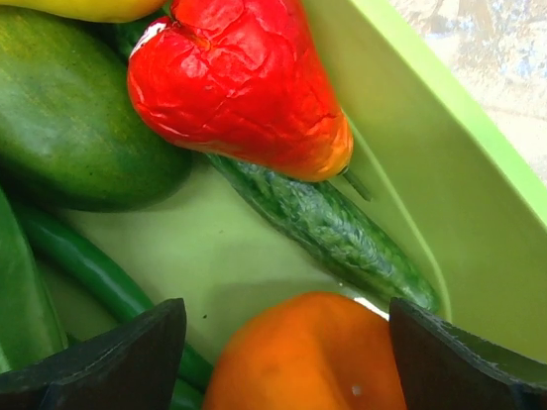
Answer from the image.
**Question:** What is the distance between the camera and the orange fruit seen at (310, 379)?
**Answer:** around 11.5 cm

**Question:** Tell me the distance from the viewpoint to the red fruit seen at (236, 72).
**Answer:** around 9.4 cm

**Question:** What is the true 3D distance from the red fruit seen at (236, 72) to the spot at (224, 340)?
**Answer:** around 11.2 cm

**Question:** Guess how far the large green fruit seen at (43, 117) is from the lens.
**Answer:** around 12.1 cm

**Question:** The cucumber seen at (325, 226) closer than 30 cm to the lens? (Y/N)
**Answer:** Y

